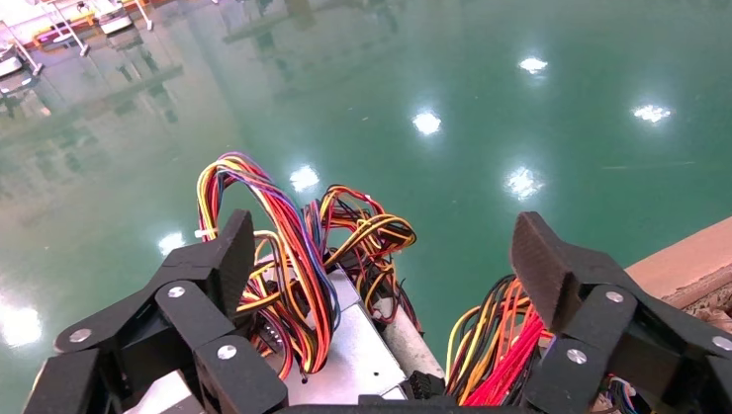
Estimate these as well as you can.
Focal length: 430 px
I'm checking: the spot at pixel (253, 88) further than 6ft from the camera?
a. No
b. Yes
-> b
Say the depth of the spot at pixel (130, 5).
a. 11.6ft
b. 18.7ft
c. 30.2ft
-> b
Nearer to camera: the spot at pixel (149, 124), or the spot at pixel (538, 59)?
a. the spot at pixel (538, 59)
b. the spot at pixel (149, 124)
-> a
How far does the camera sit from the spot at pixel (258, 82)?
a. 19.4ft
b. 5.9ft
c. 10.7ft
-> c
